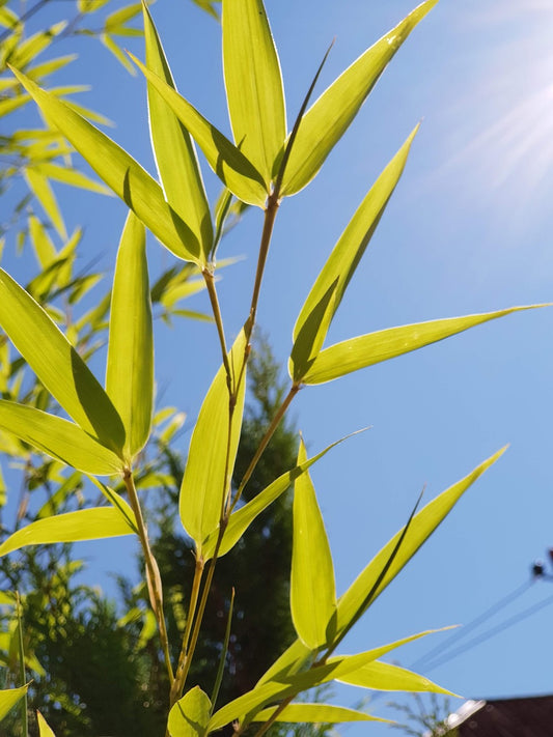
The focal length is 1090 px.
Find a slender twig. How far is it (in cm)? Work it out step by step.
Position in the image: (150, 570)
Endpoints: (128, 469), (171, 684)
Apparent size = √((171 - 128)² + (684 - 469)²) = 219 px
Physical size ≈ 6.8 cm
Depth = focal length · physical size / apparent size = 1090 · 6.8 / 219 = 33.8 cm
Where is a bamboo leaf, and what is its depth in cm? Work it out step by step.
Position in the image: (342, 266)
Endpoints: (291, 372), (417, 125)
Apparent size = √((417 - 291)² + (372 - 125)²) = 277 px
Physical size ≈ 8.7 cm
Depth = focal length · physical size / apparent size = 1090 · 8.7 / 277 = 34.2 cm
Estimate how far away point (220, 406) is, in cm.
36.7
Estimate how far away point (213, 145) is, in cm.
31.1
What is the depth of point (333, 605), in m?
0.360
